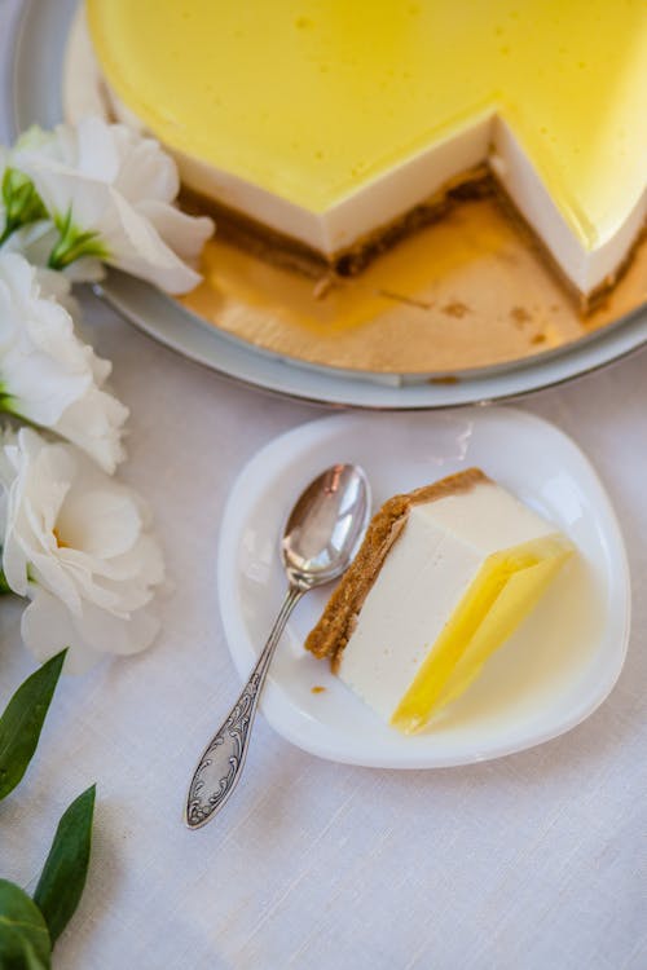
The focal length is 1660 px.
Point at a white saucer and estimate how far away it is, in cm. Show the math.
Location: (520, 668)
Endpoints: (221, 555), (625, 613)
Apparent span = sqrt((625 - 221)^2 + (613 - 555)^2) = 408 px
Actual span: about 13.8 cm
Depth = focal length * actual span / apparent span = 1660 * 13.8 / 408 = 56.1 cm
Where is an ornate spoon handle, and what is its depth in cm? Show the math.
Location: (234, 733)
Endpoints: (193, 827), (296, 586)
Apparent span = sqrt((296 - 193)^2 + (827 - 586)^2) = 262 px
Actual span: about 8.6 cm
Depth = focal length * actual span / apparent span = 1660 * 8.6 / 262 = 54.5 cm
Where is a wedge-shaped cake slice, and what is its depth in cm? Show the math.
Location: (435, 595)
Endpoints: (355, 691), (515, 499)
Apparent span = sqrt((515 - 355)^2 + (691 - 499)^2) = 250 px
Actual span: about 8.2 cm
Depth = focal length * actual span / apparent span = 1660 * 8.2 / 250 = 54.4 cm
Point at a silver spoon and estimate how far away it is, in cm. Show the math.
Location: (304, 571)
Endpoints: (193, 827), (353, 464)
Apparent span = sqrt((353 - 193)^2 + (827 - 464)^2) = 397 px
Actual span: about 13.8 cm
Depth = focal length * actual span / apparent span = 1660 * 13.8 / 397 = 57.7 cm
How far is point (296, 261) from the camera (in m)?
0.62
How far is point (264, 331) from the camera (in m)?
0.59
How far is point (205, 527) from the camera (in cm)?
59.8
